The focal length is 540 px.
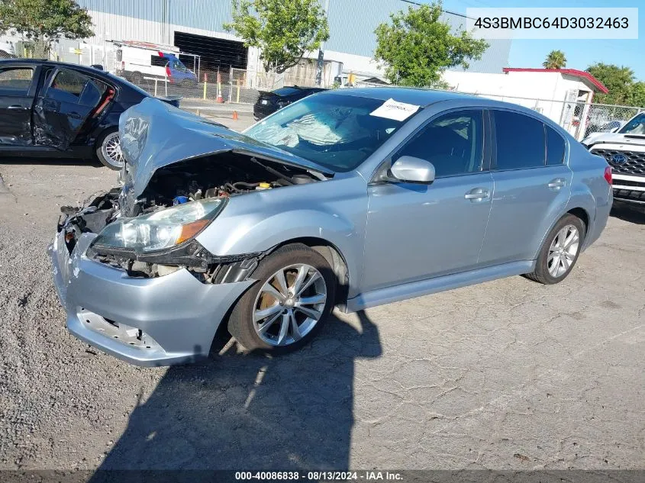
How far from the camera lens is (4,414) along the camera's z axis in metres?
2.76

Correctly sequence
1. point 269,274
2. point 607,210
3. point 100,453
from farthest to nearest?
point 607,210, point 269,274, point 100,453

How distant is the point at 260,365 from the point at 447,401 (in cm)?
118

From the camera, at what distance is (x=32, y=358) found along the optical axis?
3.27 metres

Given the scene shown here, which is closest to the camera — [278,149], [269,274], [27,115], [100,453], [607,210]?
[100,453]

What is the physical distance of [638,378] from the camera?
377 centimetres

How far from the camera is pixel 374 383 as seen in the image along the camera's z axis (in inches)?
133

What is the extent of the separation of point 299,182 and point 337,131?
88 cm

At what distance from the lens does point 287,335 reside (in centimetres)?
351

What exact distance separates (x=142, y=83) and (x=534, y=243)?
2407 cm

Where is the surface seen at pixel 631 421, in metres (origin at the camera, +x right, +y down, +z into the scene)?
(1.87, 1.09, 3.25)

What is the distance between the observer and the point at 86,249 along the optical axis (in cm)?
315

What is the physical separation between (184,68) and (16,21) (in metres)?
11.2

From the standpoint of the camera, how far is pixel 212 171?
3859 mm

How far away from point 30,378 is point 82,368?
0.91 feet

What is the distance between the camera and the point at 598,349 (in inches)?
164

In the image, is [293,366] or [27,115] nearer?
[293,366]

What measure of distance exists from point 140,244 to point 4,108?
19.6 ft

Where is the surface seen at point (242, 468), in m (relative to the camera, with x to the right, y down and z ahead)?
(-0.38, 1.08, 2.56)

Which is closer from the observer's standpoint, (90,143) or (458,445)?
(458,445)

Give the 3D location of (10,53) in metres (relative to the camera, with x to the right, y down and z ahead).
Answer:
(-18.07, -10.92, 31.08)

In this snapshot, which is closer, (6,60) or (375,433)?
(375,433)

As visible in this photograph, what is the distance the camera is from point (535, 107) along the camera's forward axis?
21047mm
